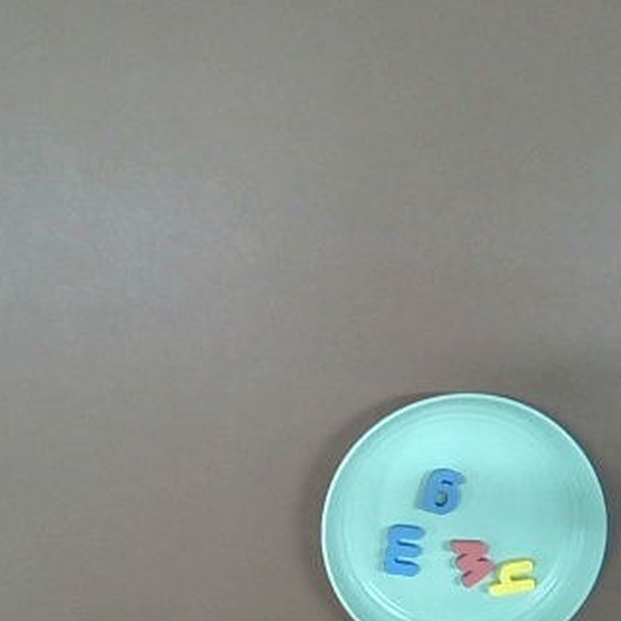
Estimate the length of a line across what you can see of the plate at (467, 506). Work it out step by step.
Real size ≈ 19.9 cm
Edges: (323, 530), (606, 530)
Size in the image = 606 − 323 = 283 px
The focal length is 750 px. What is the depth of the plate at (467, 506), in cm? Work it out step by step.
Distance from the camera = focal length × real size / size in the image = 750 × 19.9 / 283 = 52.7 cm
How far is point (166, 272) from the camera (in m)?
0.53
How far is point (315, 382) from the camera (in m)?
0.54
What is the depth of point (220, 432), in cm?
54.5
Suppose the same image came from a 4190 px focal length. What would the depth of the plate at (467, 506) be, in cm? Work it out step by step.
Distance from the camera = focal length × real size / size in the image = 4190 × 19.9 / 283 = 294.6 cm
